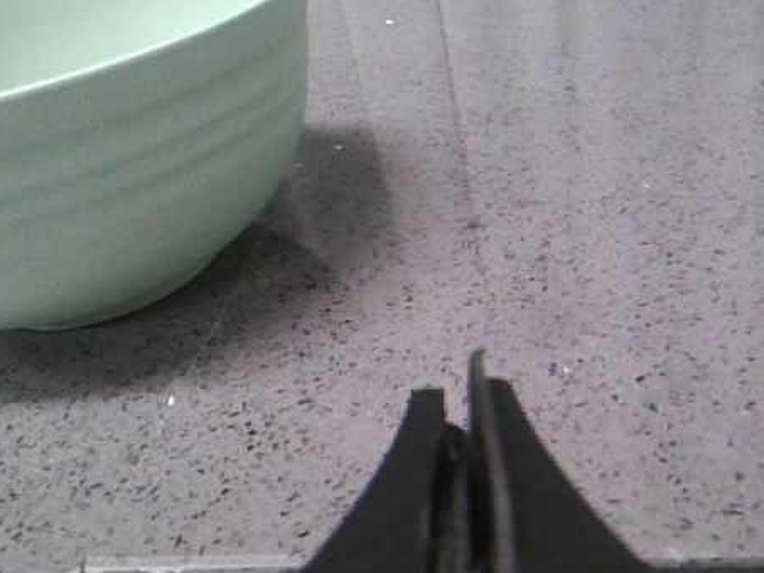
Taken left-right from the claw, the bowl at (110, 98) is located 8.9 cm to the left.
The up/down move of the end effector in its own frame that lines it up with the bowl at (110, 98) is 2.6 cm up.
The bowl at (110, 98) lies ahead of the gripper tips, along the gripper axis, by 10.8 cm.
